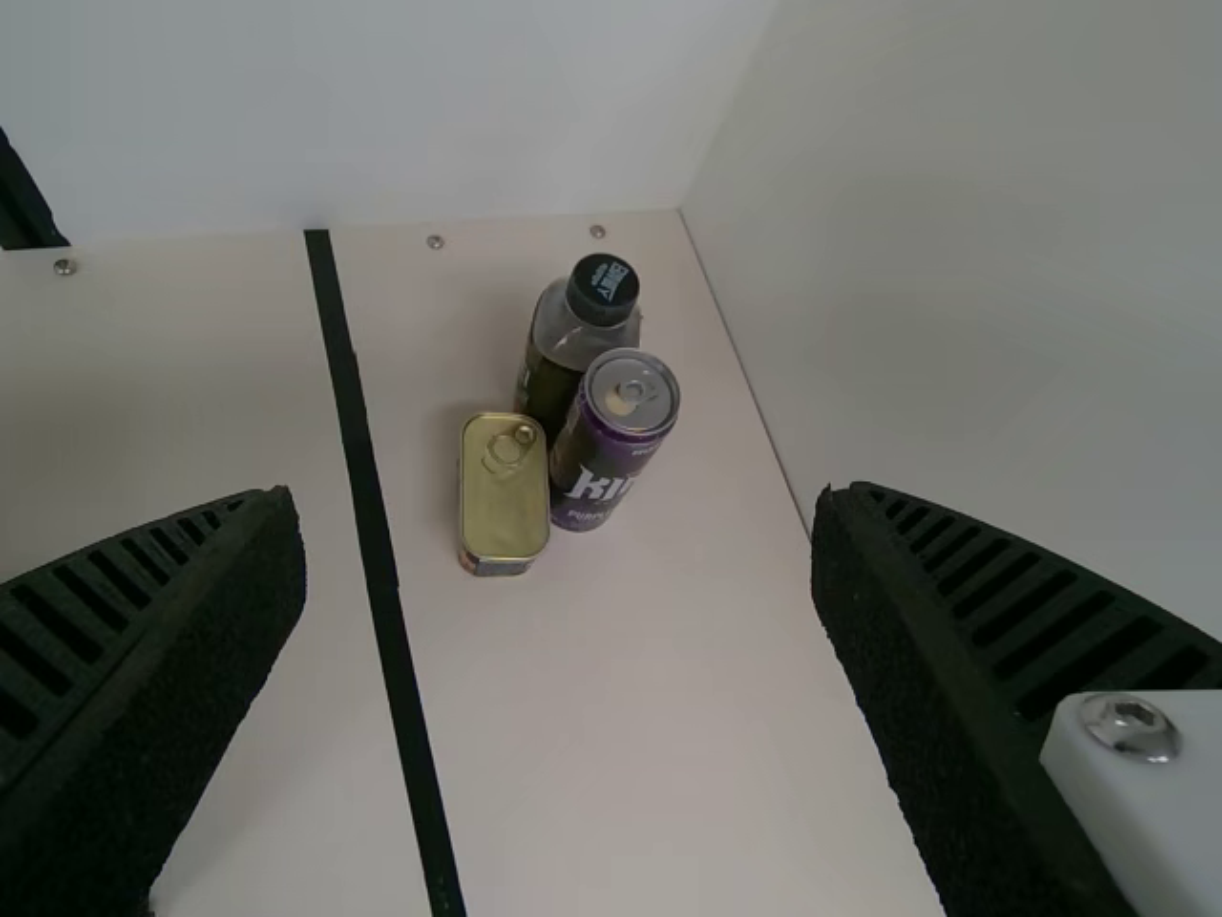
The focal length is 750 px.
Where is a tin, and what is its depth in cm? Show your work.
Location: (505, 501)
Edges: (459, 494), (548, 494)
Span in pixels = 548 - 459 = 89 px
True span ≈ 5.7 cm
Depth = focal length * true span / span in pixels = 750 * 5.7 / 89 = 48.0 cm
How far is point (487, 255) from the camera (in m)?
0.613
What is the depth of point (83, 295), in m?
0.511
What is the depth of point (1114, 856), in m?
0.056
